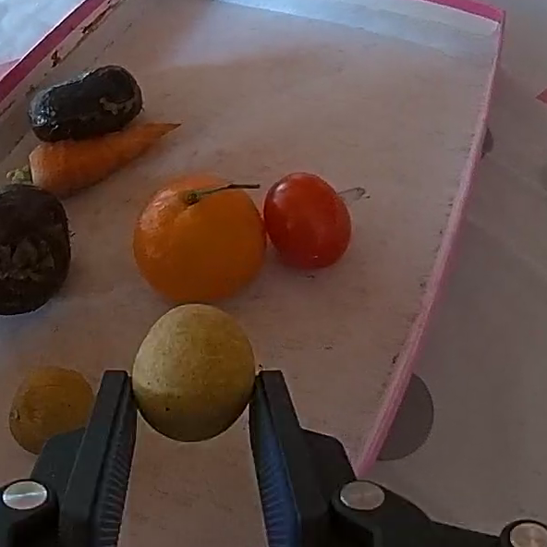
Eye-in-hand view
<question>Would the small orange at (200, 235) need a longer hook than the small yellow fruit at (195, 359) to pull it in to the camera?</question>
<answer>yes</answer>
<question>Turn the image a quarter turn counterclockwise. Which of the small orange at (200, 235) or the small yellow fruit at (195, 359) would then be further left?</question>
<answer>the small orange</answer>
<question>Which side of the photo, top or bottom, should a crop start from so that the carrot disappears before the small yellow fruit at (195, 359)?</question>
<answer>top</answer>
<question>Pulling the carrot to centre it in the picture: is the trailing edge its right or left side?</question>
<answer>left</answer>
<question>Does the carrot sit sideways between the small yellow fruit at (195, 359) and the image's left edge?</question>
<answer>yes</answer>
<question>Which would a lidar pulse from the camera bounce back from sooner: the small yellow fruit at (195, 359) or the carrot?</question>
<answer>the small yellow fruit</answer>
